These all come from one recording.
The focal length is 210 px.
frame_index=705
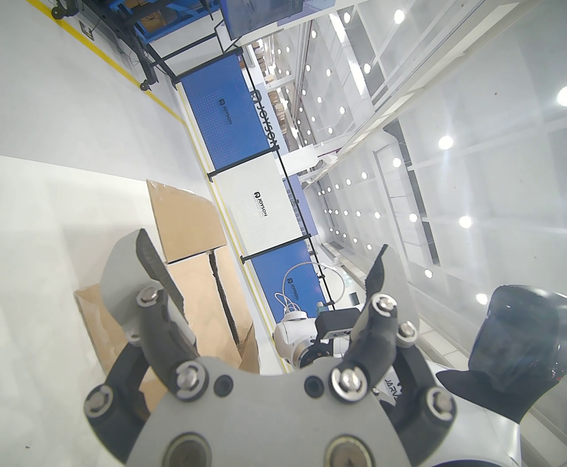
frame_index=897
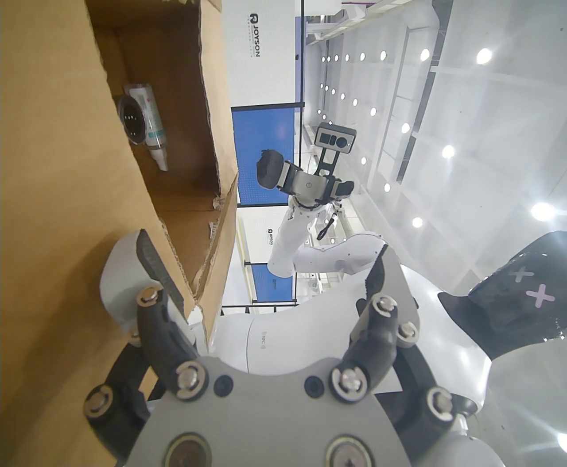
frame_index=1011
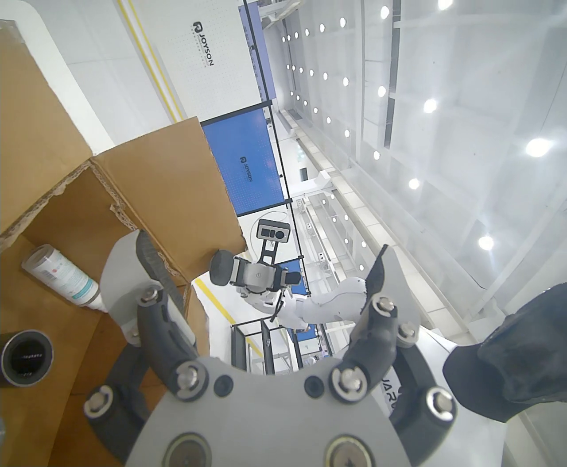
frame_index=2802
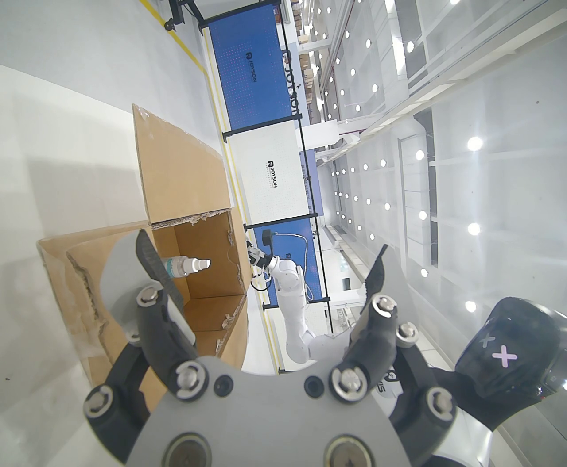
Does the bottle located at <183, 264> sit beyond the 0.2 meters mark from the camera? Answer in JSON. {"value": true}
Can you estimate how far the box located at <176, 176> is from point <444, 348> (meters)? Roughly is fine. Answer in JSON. {"value_m": 6.4}
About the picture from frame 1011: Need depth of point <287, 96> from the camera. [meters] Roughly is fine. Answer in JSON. {"value_m": 6.6}
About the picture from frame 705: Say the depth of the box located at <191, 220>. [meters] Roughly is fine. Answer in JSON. {"value_m": 0.4}
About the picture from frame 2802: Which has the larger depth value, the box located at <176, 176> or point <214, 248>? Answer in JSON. {"value": "point <214, 248>"}
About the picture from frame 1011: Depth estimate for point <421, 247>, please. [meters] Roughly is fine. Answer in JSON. {"value_m": 4.8}
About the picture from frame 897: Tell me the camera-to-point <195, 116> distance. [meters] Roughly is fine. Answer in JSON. {"value_m": 0.4}
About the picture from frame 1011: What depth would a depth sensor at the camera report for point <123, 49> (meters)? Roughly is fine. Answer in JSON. {"value_m": 1.7}
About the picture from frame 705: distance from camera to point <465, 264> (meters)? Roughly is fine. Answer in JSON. {"value_m": 4.1}
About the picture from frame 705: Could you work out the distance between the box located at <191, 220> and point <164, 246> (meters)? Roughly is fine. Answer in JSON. {"value_m": 0.1}
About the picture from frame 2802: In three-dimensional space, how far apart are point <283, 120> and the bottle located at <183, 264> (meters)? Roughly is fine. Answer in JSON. {"value_m": 2.9}
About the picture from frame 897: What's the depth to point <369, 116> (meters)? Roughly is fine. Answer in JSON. {"value_m": 5.6}
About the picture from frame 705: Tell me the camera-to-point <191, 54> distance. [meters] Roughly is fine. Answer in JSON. {"value_m": 2.8}
